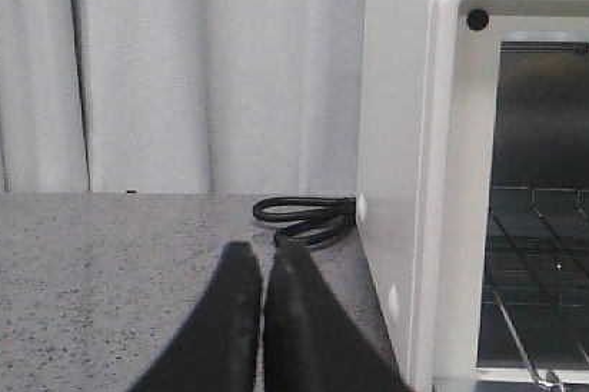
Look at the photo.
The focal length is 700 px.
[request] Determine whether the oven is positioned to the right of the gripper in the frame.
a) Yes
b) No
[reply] a)
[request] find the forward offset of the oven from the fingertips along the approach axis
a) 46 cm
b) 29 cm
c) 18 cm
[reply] b)
